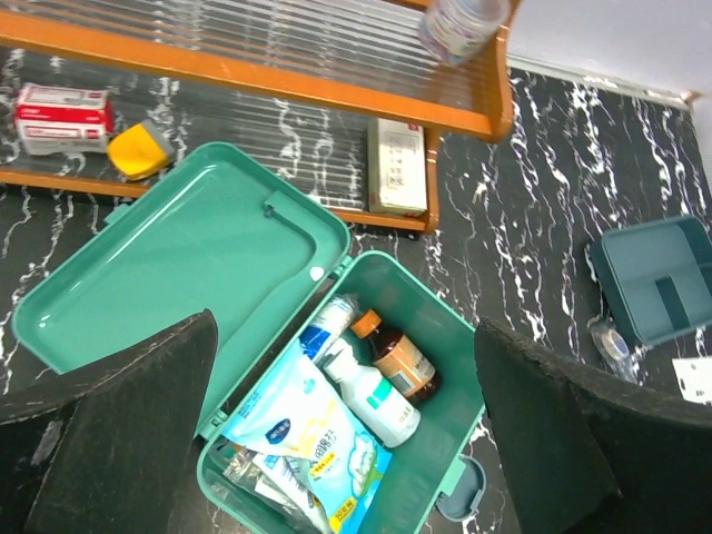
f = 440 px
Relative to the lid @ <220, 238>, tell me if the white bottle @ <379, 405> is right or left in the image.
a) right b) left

a)

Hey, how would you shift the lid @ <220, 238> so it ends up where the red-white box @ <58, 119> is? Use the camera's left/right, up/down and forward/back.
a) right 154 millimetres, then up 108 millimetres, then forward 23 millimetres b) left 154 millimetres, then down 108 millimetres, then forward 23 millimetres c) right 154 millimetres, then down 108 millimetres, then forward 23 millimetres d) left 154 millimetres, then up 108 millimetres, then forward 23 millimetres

d)

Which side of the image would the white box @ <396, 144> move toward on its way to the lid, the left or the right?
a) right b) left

b)

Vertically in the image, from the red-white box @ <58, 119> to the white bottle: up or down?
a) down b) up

a)

